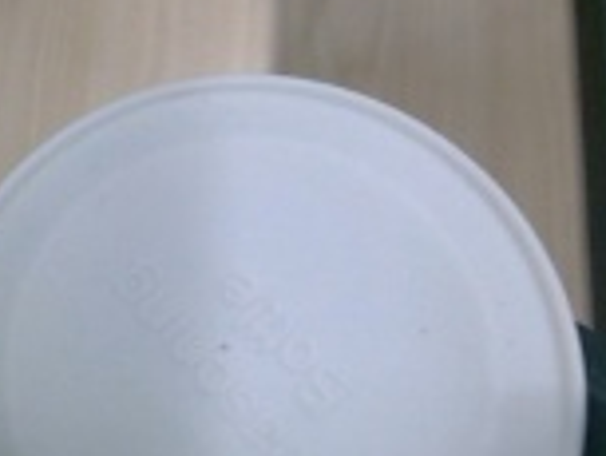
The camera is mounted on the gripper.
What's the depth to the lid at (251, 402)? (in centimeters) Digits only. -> 8.3
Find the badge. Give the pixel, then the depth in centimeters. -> no badge in view
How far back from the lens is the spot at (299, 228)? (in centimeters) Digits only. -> 8.7
